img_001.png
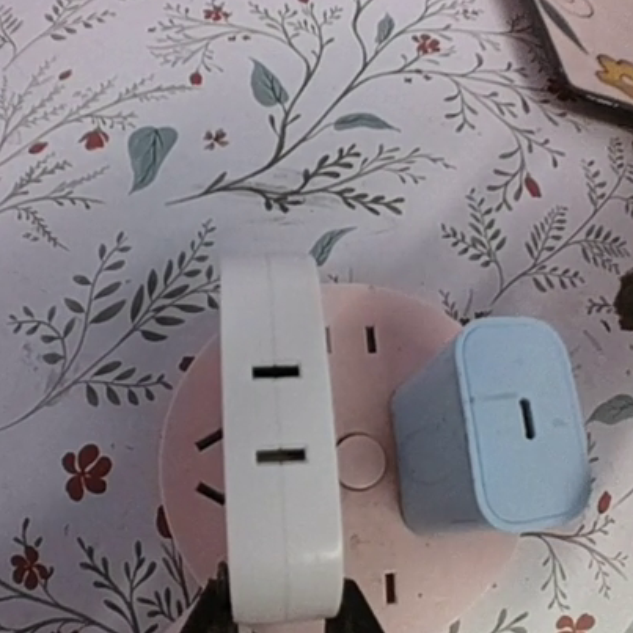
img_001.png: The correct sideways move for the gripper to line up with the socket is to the right.
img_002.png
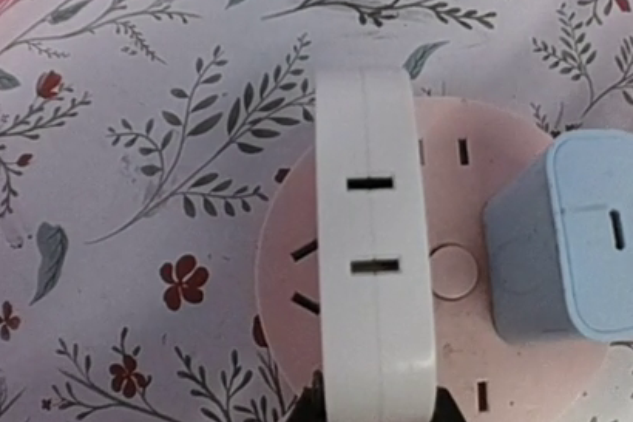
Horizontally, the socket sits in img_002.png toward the right.
